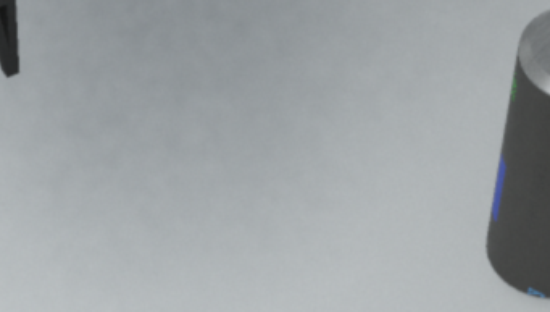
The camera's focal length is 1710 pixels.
I'm trying to figure out if pixel x=484, y=94 or pixel x=547, y=99 is closer to the camera. Which?
Pixel x=547, y=99

Estimate the camera's range to pixel x=94, y=63. A rough figure will do. Spell it out.
Eight hundred twenty-seven millimetres

Range to pixel x=100, y=144? A rough figure will do. Spell it out.
Seven hundred ninety-five millimetres

